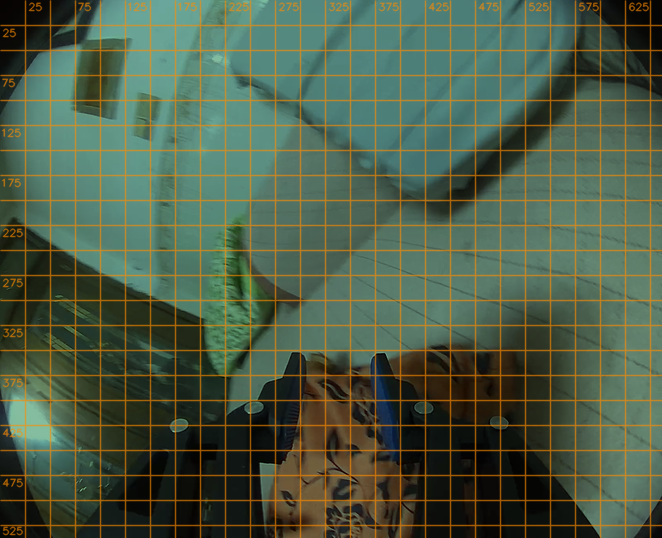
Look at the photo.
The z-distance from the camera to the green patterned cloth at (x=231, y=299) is 0.65 metres.
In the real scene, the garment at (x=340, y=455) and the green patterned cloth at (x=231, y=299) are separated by 0.56 metres, point to point.
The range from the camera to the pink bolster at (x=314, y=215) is 0.42 metres.
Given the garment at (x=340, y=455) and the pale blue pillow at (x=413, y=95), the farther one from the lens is the garment.
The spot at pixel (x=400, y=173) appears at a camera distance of 0.18 metres.
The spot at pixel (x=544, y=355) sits 0.11 metres from the camera.
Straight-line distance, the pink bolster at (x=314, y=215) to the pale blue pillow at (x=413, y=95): 0.29 metres.
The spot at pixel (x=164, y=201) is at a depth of 0.78 metres.
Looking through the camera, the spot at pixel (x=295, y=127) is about 0.37 metres away.
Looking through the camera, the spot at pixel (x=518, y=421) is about 0.11 metres away.
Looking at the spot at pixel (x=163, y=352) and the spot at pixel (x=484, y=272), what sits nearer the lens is the spot at pixel (x=484, y=272).
